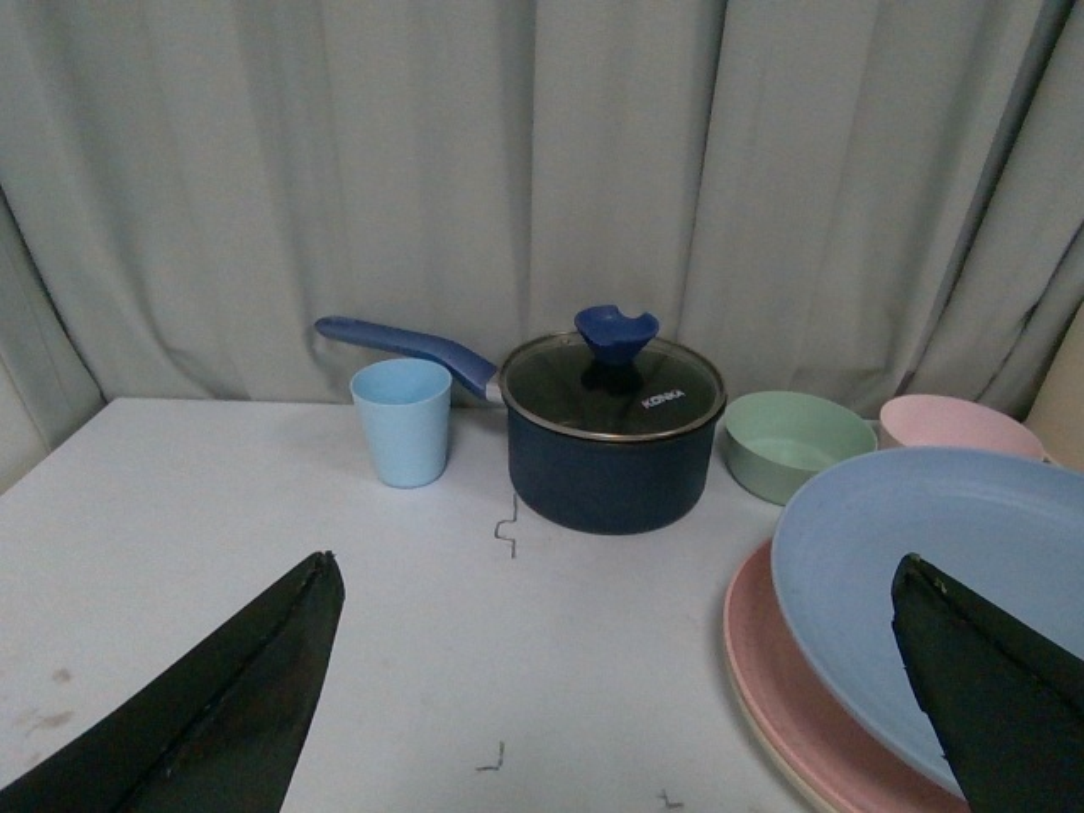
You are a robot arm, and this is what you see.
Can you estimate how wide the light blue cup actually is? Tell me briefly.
The light blue cup is roughly 6.4 cm across.
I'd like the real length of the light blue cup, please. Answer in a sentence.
The maximum extent of the light blue cup is roughly 10.3 cm.
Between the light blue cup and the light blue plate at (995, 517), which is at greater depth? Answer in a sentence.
Out of the light blue cup and the light blue plate at (995, 517), the one further from the camera is the light blue cup.
